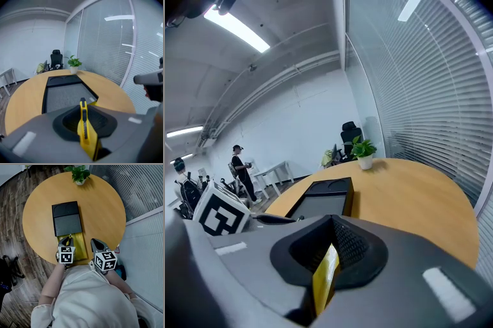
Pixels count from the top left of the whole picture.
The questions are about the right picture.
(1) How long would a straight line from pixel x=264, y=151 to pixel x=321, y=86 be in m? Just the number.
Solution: 2.58
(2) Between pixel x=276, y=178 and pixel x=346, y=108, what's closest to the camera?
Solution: pixel x=346, y=108
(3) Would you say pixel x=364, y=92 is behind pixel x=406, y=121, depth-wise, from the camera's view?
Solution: Yes.
